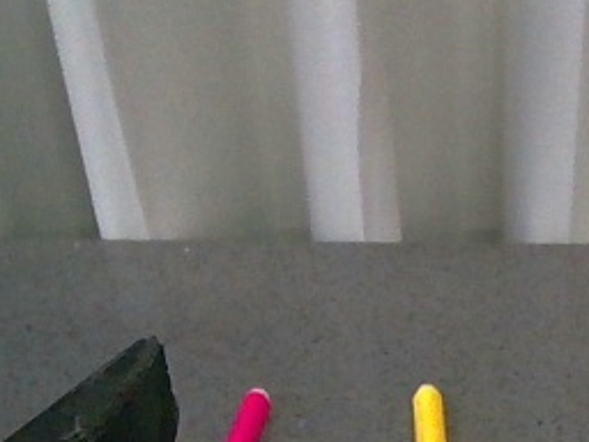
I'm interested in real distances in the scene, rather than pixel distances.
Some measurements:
The segment joining the point at (113, 134) and the point at (265, 431) has a length of 9.4 inches.
The point at (265, 431) sits 19.9 inches from the camera.
Between the point at (477, 376) and the point at (210, 305), the one that lies farther from the camera is the point at (210, 305).
Of the point at (447, 367) and the point at (113, 134), the one with the larger depth is the point at (113, 134).
The range from the camera to the point at (475, 56) is 23.5 inches.
Seen from the camera, the point at (486, 8) lies at a depth of 22.7 inches.
